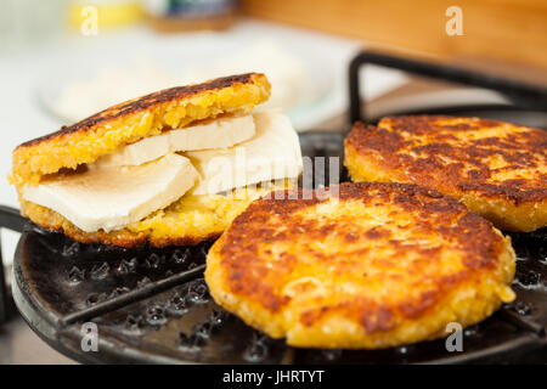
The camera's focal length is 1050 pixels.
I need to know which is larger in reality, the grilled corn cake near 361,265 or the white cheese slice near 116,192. the grilled corn cake
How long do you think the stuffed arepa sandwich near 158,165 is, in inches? around 4.0 inches
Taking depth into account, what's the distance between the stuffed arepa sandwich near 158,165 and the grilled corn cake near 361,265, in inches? around 3.8 inches
